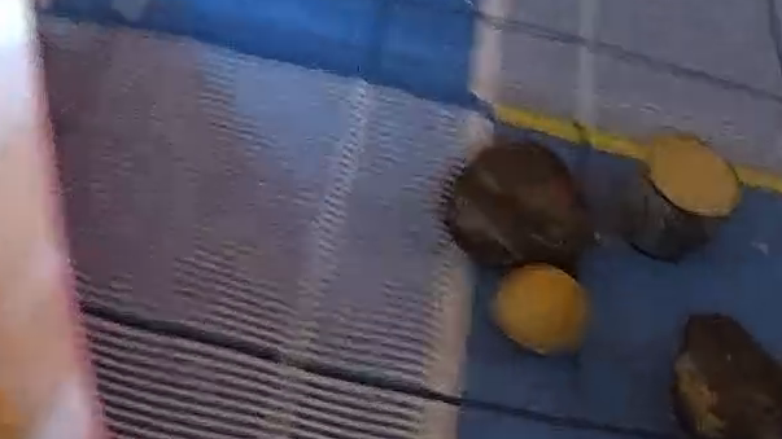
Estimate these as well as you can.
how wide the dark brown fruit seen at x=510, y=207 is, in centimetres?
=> 4
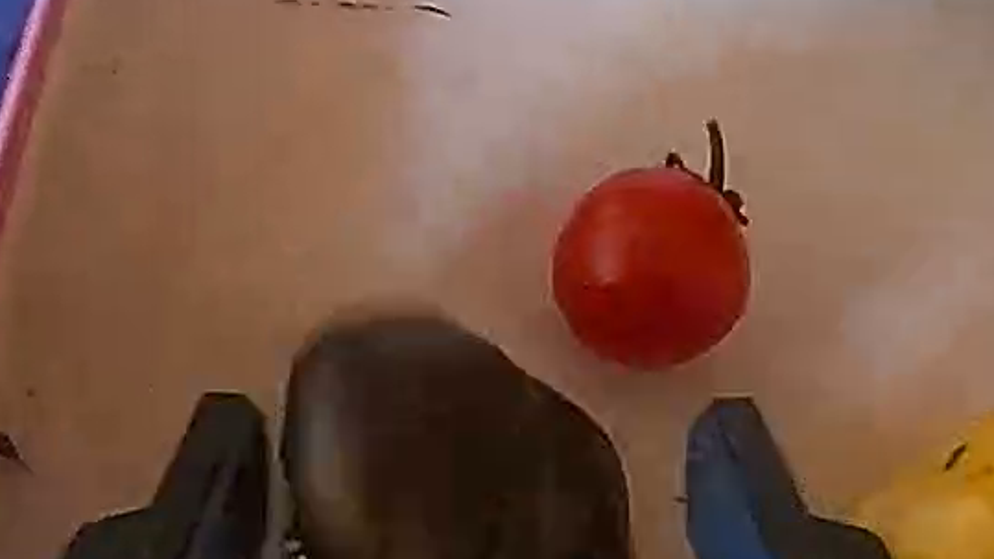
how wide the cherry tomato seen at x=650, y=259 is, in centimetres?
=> 3
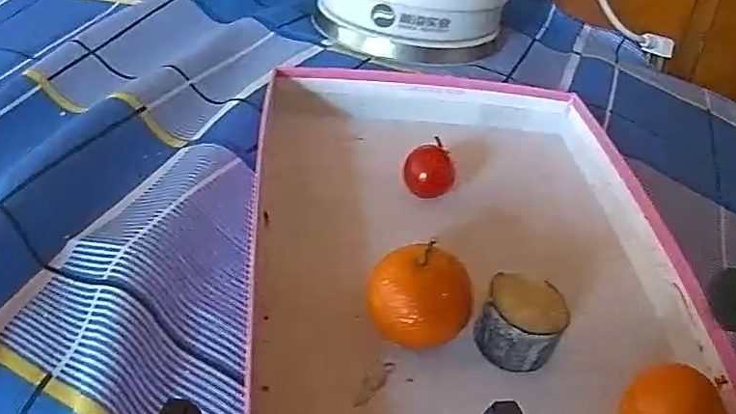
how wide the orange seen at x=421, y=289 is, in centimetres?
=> 4
